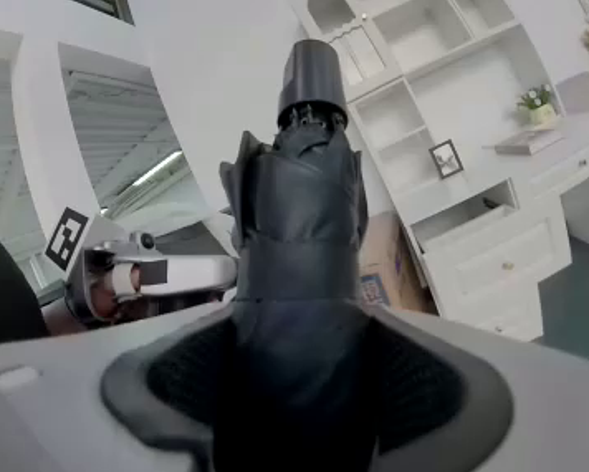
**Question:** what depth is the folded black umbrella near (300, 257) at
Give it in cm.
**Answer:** Roughly 9.9 centimetres from the viewpoint.

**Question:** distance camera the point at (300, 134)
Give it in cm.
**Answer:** I'd say 10.3 centimetres.

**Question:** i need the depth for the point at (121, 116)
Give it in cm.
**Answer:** Roughly 228.6 centimetres.

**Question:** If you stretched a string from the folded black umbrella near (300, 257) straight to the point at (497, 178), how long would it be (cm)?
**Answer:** It's about 93.8 centimetres.

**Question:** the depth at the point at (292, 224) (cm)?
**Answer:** It's 9.9 centimetres away.

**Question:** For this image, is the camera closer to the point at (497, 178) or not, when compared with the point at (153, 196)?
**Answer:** yes

